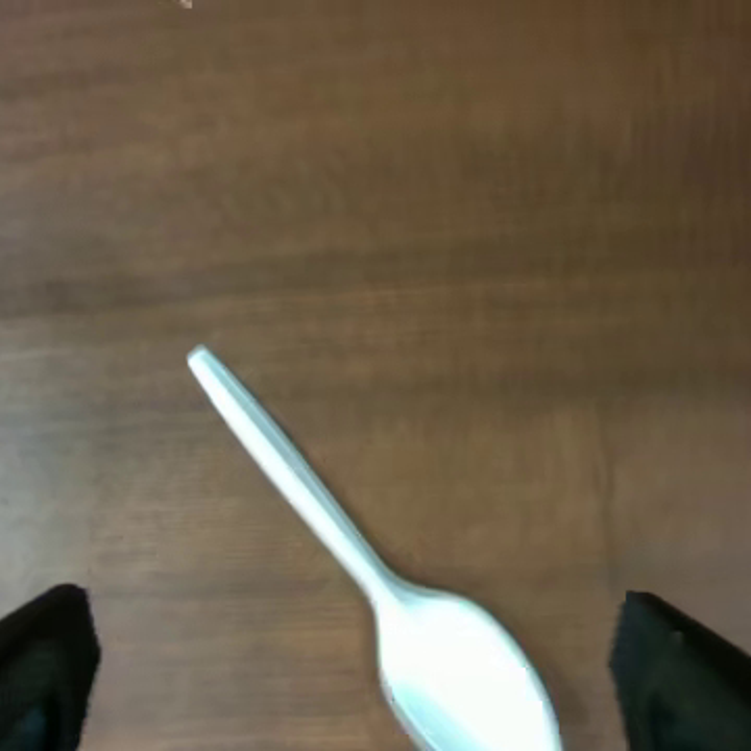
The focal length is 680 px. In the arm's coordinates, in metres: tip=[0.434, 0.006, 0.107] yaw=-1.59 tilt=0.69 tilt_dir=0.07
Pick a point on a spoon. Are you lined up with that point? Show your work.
Spoon: pixel (297, 478)
Going straight down, the gripper lands at: (382, 586)
Offset right in the image ≈ -0.027 m
Offset up in the image ≈ 0.032 m
Image right, in the arm's axes = (cos(yaw), sin(yaw)) = (cos(-1.59), sin(-1.59)) = (-0.019, -1.000)
Image up, in the arm's axes = (-sin(yaw), cos(yaw)) = (1.000, -0.019)
Move = offset right × image right + offset up × image up = -0.027 × (-0.019, -1.000) + 0.032 × (1.000, -0.019) = (0.033, 0.026) m
Target = tip + move = (0.434, 0.006) + (0.033, 0.026) = (0.467, 0.032) m
Distance to move = √(0.033² + 0.026²) = 0.042 m
Lined up (within 0.02 m)? 0.042 ≥ 0.02, so no
